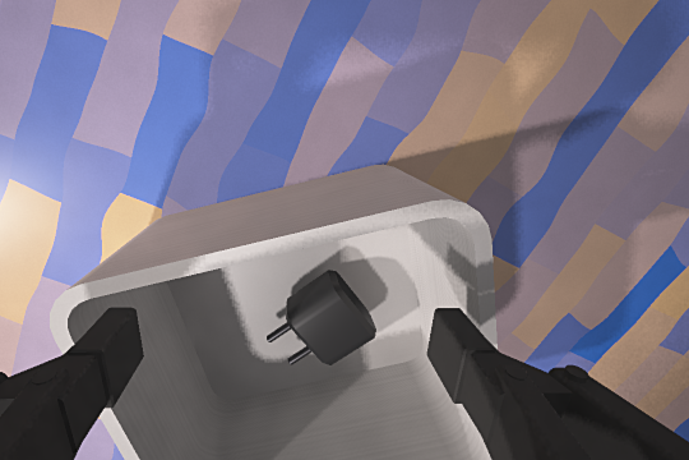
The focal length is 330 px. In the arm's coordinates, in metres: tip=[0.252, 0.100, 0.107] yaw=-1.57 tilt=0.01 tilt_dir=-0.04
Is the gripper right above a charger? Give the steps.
Charger: at (327, 320)
Spot straight below the gripper: (288, 248)
Gap right in the image ≈ 0.020 m
Gap up in the image ≈ -0.027 m
Image right, in the arm's axes = (cos(yaw), sin(yaw)) = (cos(-1.57), sin(-1.57)) = (0.001, -1.000)
Image up, in the arm's axes = (-sin(yaw), cos(yaw)) = (1.000, 0.001)
Move = gap right * image right + gap up * image up = 0.020 * (0.001, -1.000) + (-0.027) * (1.000, 0.001) = (-0.027, -0.020) m
Target = tip + move = (0.252, 0.100) + (-0.027, -0.020) = (0.225, 0.080) m
Distance to move = sqrt((-0.027)^2 + (-0.020)^2) = 0.034 m
Lined up (within 0.02 m)? 0.034 >= 0.02, so no
